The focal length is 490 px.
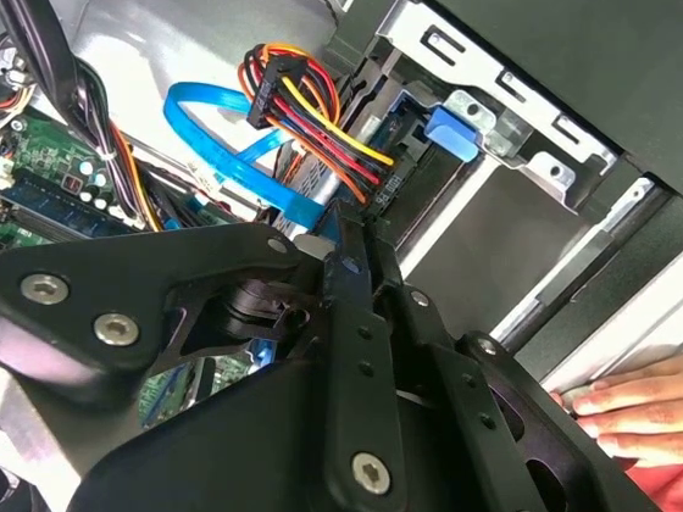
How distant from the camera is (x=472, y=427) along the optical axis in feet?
0.272

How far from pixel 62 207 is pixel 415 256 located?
0.731ft

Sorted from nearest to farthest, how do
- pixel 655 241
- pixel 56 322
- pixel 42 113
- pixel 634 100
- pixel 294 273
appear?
1. pixel 56 322
2. pixel 294 273
3. pixel 634 100
4. pixel 655 241
5. pixel 42 113

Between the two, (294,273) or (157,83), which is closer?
(294,273)

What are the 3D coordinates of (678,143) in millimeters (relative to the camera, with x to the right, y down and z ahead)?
(98, -33, 143)

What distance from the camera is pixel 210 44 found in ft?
0.915

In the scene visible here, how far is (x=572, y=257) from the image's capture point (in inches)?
6.56

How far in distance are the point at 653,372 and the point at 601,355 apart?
0.138 ft

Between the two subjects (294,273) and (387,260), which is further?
(387,260)

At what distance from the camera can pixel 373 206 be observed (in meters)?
0.159

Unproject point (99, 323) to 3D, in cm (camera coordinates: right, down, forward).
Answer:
(-3.6, 1.0, 7.1)

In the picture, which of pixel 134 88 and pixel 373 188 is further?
pixel 134 88

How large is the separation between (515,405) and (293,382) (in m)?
0.055

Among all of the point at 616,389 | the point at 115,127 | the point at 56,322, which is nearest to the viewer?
the point at 56,322

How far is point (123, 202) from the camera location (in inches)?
9.94

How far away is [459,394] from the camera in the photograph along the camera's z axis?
9.1 centimetres

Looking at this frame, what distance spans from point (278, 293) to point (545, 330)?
10.7cm

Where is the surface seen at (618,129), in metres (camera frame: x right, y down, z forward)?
(0.079, -0.036, 0.140)

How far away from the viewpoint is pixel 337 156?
15.6 centimetres

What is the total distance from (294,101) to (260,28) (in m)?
0.152

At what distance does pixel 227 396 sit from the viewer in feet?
0.248

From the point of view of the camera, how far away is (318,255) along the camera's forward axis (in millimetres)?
126

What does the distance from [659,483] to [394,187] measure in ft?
1.862
